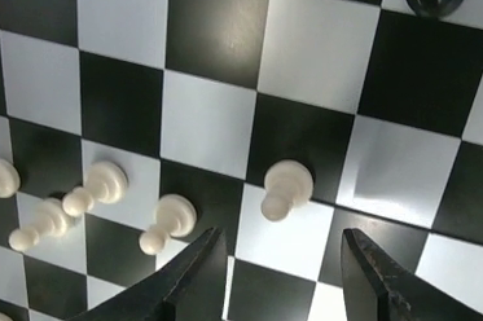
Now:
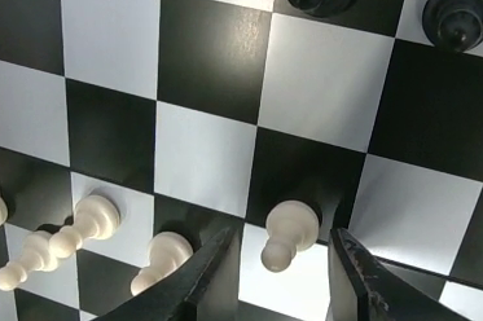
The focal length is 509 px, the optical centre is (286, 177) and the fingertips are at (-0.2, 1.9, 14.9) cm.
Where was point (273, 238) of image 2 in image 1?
[272, 192]
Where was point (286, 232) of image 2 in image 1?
[283, 186]
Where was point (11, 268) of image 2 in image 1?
[24, 230]
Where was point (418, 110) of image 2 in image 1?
[402, 74]
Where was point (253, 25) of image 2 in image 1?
out of view
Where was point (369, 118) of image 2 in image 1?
[358, 82]
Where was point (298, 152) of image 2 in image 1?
[294, 115]
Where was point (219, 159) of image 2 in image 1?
[221, 124]
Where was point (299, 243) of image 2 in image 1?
[295, 198]
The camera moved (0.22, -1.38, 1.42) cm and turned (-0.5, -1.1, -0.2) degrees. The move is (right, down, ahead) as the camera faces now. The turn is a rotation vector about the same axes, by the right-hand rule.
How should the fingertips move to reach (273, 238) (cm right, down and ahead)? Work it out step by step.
Match in image 1: (272, 192)
Lens distortion: small
Without the rotation = (272, 192) rotated by (0.5, 1.1, 0.2) degrees = (282, 188)
Shift in y = 188 − 238 = -50 px
Pixels from centre = 188 − 177 = 11 px
Depth = (focal length × move down − pixels from centre × move ahead) ÷ shift = (509 × (-1.38) − 11 × 1.42) ÷ (-50) = (-702.42 − 15.62) ÷ (-50) = -718.04 ÷ (-50) = 14.4 cm
Right of the camera = (x − centre x) × depth ÷ focal length = (273 − 286) × 14.4 ÷ 509 = -0.4 cm
Down from the camera = (y − centre y) × depth ÷ focal length = (238 − 177) × 14.4 ÷ 509 = 1.7 cm
Offset = (right, down, depth) − fingertips = (-0.4, 1.7, 14.4) − (-0.2, 1.9, 14.9) = (-0.2, -0.2, -0.5) cm
If I closed now, would that point be between the fingertips? yes
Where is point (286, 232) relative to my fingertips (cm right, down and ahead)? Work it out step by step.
Match in image 1: (283, 186)
Lens distortion: small
Without the rotation = (283, 186) rotated by (0.5, 1.1, 0.2) degrees = (293, 182)
Shift in y = 182 − 232 = -50 px
Pixels from centre = 182 − 177 = 5 px
Depth = (focal length × move down − pixels from centre × move ahead) ÷ shift = (509 × (-1.38) − 5 × 1.42) ÷ (-50) = (-702.42 − 7.1) ÷ (-50) = -709.52 ÷ (-50) = 14.2 cm
Right of the camera = (x − centre x) × depth ÷ focal length = (286 − 286) × 14.2 ÷ 509 = 0.0 cm
Down from the camera = (y − centre y) × depth ÷ focal length = (232 − 177) × 14.2 ÷ 509 = 1.5 cm
Offset = (right, down, depth) − fingertips = (0.0, 1.5, 14.2) − (-0.2, 1.9, 14.9) = (0.2, -0.4, -0.7) cm
If I closed now, would that point be between the fingertips? yes
